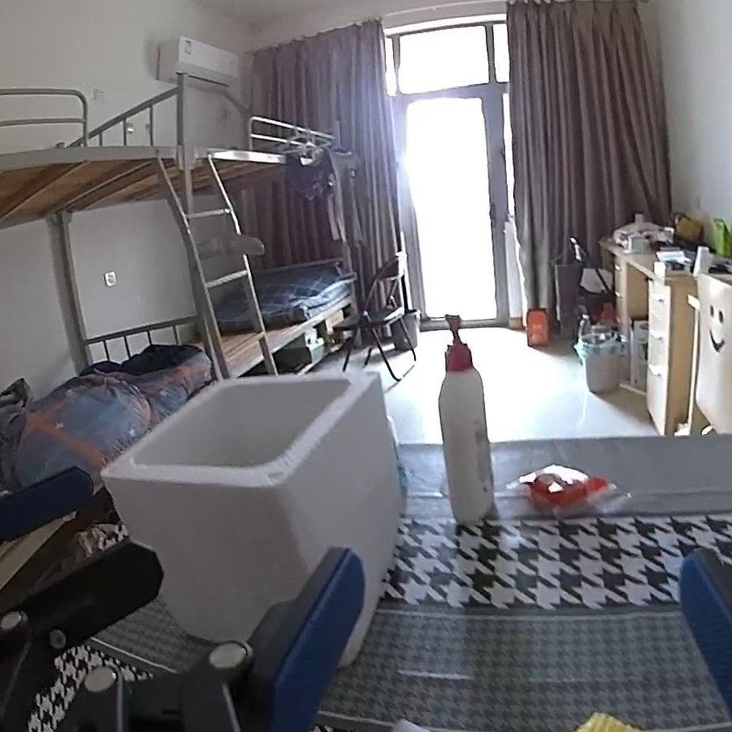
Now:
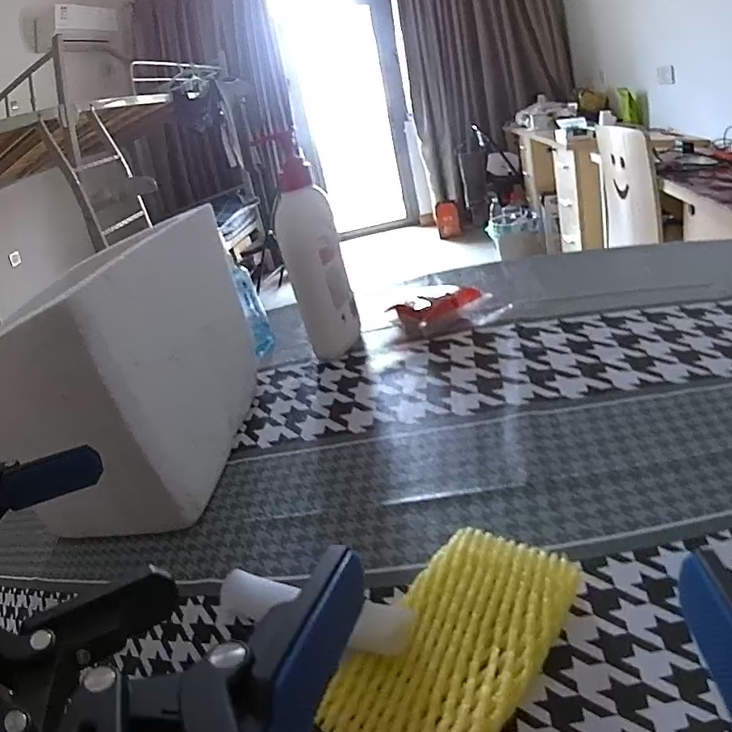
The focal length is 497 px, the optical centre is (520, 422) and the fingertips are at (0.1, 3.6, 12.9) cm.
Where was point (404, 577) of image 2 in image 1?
out of view
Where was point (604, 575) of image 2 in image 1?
out of view
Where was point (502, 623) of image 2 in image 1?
out of view
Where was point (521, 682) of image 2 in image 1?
out of view
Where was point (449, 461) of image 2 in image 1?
[582, 650]
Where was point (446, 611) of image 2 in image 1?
out of view
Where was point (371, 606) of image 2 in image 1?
out of view
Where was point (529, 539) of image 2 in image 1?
[644, 724]
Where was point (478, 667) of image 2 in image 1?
out of view
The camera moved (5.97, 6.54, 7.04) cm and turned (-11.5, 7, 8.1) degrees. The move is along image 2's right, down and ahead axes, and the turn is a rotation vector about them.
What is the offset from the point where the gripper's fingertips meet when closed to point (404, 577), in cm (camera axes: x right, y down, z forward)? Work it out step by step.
Match in image 1: out of view, so can't triangulate
Depth ≈ 21.6 cm
Right of the camera ≈ -5.4 cm
Down from the camera ≈ 7.1 cm
Offset = (right, down, depth) - fingertips = (-5.4, 7.1, 21.6) - (0.1, 3.6, 12.9) = (-5.5, 3.5, 8.7) cm
Between the fingers? no
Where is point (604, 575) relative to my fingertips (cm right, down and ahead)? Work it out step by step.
Match in image 1: out of view, so can't triangulate
Depth ≈ 20.6 cm
Right of the camera ≈ 3.6 cm
Down from the camera ≈ 6.6 cm
Offset = (right, down, depth) - fingertips = (3.6, 6.6, 20.6) - (0.1, 3.6, 12.9) = (3.5, 3.0, 7.7) cm
Between the fingers? no
